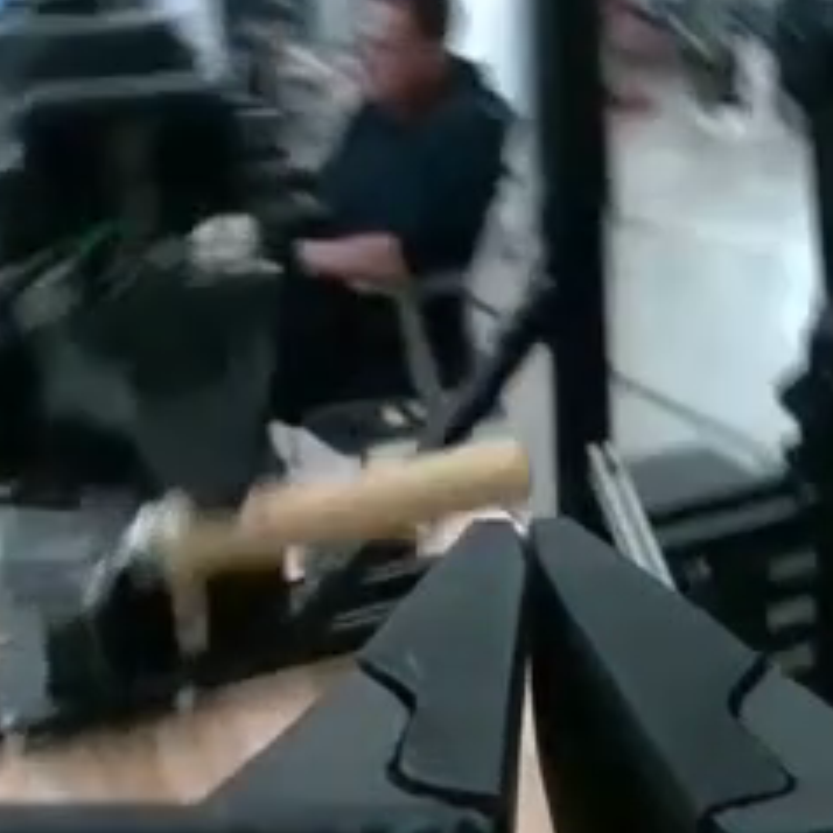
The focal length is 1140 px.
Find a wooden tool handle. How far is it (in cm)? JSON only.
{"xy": [218, 544], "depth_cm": 30.4}
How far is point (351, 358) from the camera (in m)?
2.71
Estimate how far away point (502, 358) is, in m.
0.80
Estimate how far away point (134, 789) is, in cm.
68.4
